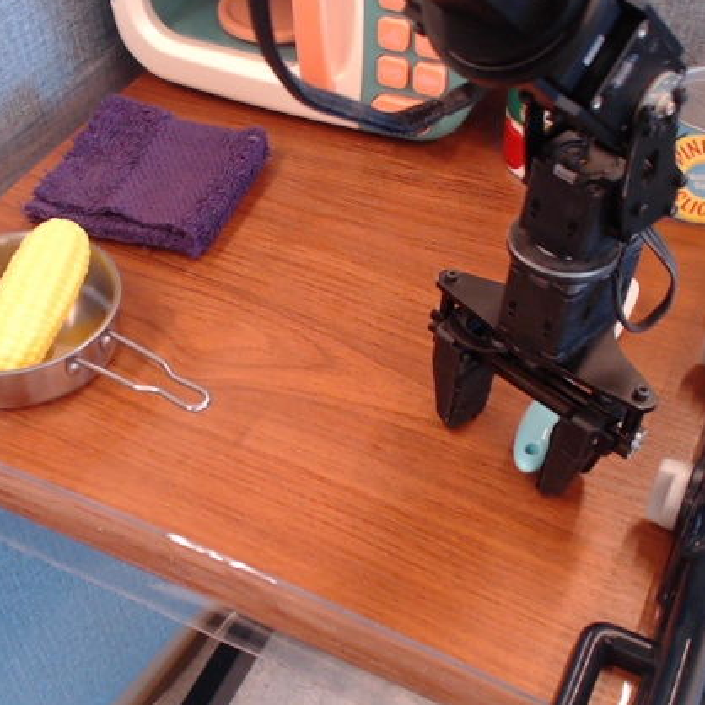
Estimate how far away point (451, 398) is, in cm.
43.6
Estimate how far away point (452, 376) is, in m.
0.427
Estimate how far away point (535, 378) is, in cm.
40.4
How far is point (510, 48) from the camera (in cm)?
24.8
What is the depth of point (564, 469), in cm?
40.2
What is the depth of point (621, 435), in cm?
38.5
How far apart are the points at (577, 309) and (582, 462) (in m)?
0.062
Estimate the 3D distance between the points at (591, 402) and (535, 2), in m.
0.184
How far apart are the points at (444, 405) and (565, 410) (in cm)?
6.1
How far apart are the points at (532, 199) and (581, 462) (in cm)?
10.6
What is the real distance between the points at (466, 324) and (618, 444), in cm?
7.8
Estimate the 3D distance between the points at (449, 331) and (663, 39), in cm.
15.5
